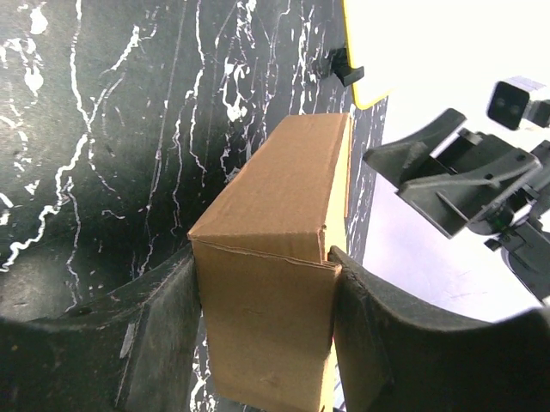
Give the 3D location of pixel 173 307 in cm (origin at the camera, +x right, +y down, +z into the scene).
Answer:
(-2.7, 2.8, 9.6)

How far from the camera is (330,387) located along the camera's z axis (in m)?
0.153

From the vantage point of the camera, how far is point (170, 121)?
19.4 cm

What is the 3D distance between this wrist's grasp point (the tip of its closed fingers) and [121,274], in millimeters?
83

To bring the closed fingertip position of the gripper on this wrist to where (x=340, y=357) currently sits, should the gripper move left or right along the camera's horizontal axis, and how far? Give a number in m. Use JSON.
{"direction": "right", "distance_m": 0.026}

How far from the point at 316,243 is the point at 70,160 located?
0.113 metres

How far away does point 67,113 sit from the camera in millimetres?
143

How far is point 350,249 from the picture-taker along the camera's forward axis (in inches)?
23.54

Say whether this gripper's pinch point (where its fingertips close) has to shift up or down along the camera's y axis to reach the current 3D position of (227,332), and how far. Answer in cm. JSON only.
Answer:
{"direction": "down", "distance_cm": 3.1}

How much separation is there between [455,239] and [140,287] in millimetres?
720

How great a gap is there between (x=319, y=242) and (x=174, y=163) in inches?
4.77

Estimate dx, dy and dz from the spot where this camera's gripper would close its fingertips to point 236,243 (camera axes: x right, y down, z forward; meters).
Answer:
(-0.009, -0.007, -0.031)

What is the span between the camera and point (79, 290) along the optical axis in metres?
0.159

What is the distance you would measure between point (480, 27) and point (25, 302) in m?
0.887

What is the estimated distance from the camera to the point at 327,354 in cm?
12.5

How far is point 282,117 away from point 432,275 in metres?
0.549

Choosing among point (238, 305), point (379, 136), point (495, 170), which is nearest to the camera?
point (238, 305)

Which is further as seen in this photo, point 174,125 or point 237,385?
point 174,125

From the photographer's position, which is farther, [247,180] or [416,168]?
[416,168]

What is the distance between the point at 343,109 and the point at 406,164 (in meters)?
0.149

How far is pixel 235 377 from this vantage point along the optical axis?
146mm

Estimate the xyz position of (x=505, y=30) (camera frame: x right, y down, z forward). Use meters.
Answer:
(0.482, -0.362, 0.678)

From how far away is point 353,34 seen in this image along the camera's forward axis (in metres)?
0.367

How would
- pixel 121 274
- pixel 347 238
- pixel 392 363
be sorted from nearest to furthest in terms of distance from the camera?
1. pixel 392 363
2. pixel 121 274
3. pixel 347 238

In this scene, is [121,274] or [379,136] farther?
[379,136]

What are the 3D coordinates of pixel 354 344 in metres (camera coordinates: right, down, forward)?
(0.024, 0.038, 0.094)

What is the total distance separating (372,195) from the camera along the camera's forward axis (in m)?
0.698
